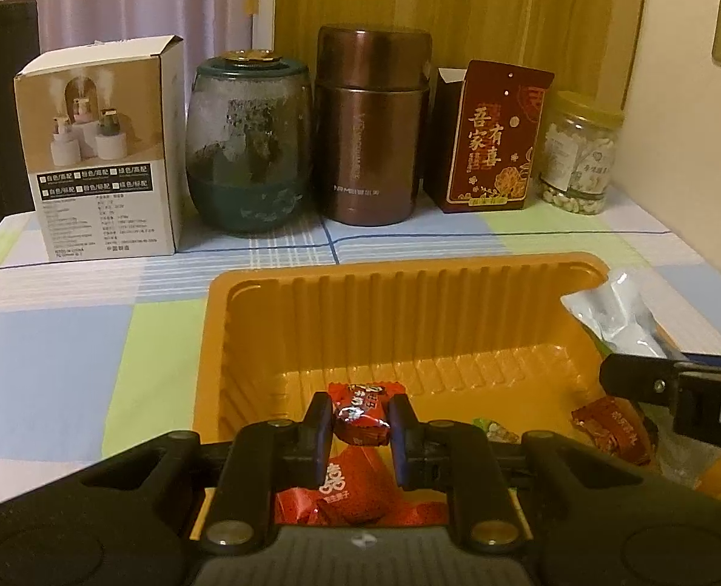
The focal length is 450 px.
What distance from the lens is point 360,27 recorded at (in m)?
0.36

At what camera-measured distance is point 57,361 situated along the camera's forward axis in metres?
0.27

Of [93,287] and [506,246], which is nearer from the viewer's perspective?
[93,287]

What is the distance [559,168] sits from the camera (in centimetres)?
50.4

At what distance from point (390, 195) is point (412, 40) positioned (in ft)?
0.51

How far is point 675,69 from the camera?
1.470 ft

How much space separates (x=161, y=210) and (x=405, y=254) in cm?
22.3

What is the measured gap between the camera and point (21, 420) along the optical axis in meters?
0.22

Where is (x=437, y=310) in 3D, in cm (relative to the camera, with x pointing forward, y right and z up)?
(29.3, 5.0, -1.2)

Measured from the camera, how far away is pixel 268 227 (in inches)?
16.47

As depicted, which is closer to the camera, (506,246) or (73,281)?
(73,281)

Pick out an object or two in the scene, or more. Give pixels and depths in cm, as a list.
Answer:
- tray (393,328): 29.2 cm
- red candy (361,423): 14.2 cm
- box (105,152): 31.5 cm

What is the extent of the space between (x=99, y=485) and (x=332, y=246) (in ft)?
1.18

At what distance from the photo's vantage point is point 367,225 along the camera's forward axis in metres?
0.45

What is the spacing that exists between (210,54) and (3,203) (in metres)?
0.79

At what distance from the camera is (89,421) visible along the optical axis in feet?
0.78

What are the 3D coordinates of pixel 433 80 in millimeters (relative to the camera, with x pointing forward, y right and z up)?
(468, 82, 239)

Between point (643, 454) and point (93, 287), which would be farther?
point (93, 287)
